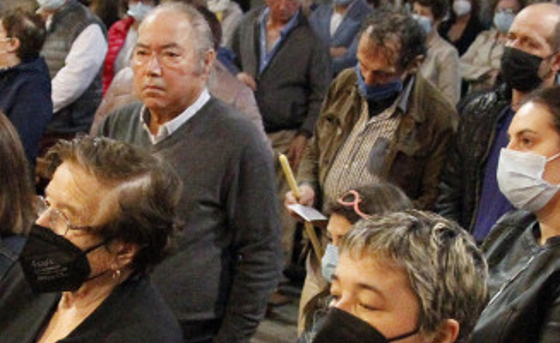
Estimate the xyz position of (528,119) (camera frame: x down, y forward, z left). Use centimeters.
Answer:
(-12, 303, -59)

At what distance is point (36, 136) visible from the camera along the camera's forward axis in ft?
18.7

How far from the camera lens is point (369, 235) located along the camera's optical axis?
2.19 m

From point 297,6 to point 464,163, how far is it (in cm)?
259

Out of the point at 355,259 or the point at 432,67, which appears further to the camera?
the point at 432,67

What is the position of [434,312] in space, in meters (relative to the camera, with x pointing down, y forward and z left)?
(0.24, 2.13, -0.26)

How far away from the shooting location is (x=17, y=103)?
5.60 metres

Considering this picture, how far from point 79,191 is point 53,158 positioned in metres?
0.45

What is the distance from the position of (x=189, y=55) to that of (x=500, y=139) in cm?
112

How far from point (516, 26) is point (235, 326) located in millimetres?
1469

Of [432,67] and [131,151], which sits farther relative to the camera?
[432,67]

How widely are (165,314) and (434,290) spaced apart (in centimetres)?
63

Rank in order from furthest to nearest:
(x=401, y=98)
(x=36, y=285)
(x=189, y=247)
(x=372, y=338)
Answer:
(x=401, y=98) → (x=189, y=247) → (x=36, y=285) → (x=372, y=338)

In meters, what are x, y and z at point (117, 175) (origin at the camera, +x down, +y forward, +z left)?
(0.01, 2.59, 0.33)

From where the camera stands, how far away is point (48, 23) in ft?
22.7

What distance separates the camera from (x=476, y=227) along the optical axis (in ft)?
13.4

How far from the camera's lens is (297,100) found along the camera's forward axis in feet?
21.4

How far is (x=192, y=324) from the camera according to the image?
363cm

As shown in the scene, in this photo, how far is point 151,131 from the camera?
12.4ft

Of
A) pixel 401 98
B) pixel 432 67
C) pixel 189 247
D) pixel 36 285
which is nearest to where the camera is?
pixel 36 285

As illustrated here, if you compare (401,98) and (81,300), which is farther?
(401,98)

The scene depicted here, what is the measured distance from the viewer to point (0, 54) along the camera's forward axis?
5578mm

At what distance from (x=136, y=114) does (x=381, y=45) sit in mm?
1075
